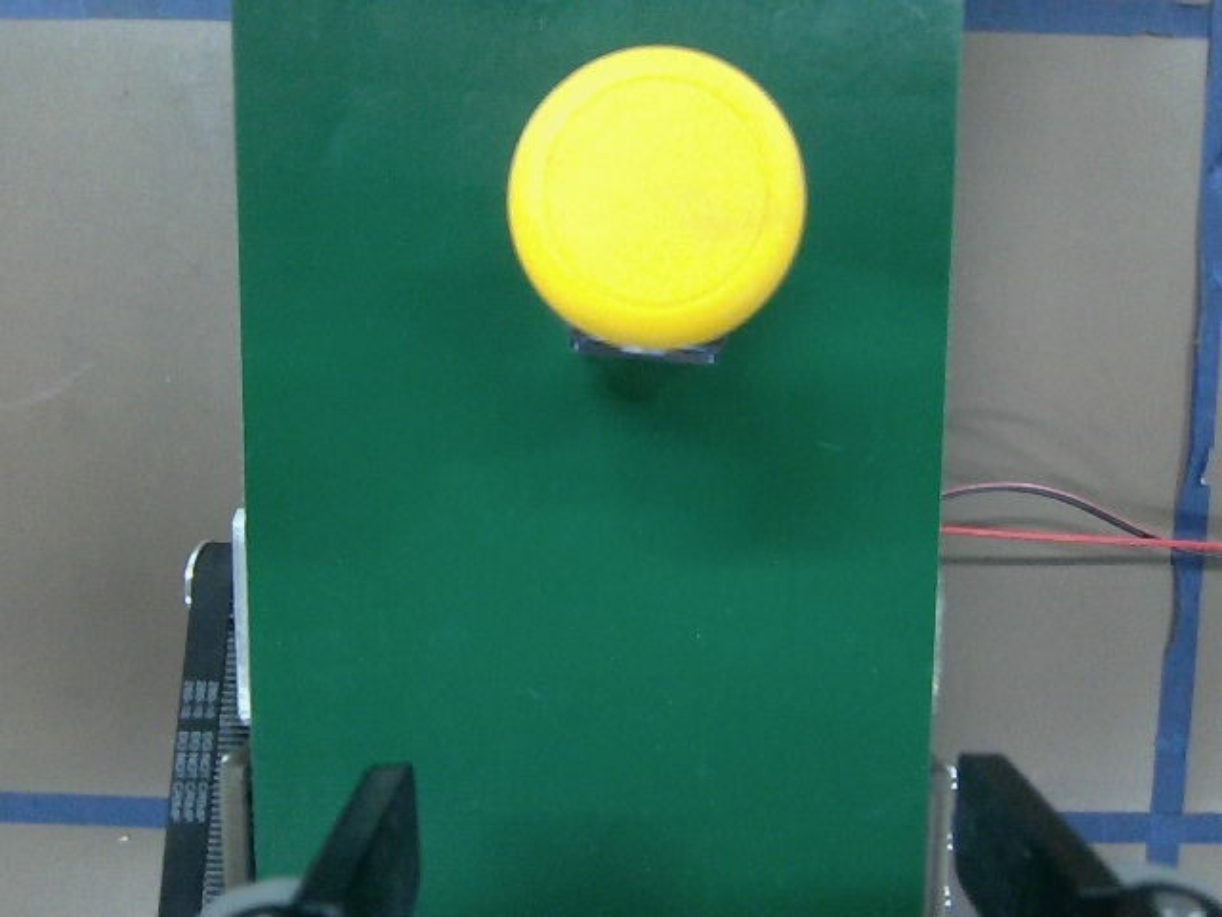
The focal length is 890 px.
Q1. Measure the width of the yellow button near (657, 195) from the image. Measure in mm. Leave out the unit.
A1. 44

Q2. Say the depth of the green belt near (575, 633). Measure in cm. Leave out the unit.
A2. 19.1

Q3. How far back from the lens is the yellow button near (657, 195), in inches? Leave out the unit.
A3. 5.1

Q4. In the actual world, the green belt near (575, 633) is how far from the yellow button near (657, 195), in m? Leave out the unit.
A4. 0.099

